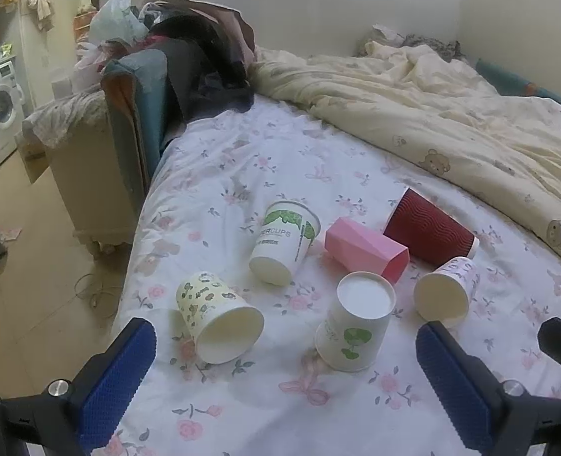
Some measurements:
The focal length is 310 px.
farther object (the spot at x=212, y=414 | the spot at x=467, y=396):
the spot at x=212, y=414
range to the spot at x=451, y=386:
7.5 cm
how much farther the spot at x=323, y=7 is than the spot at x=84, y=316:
45.7 cm
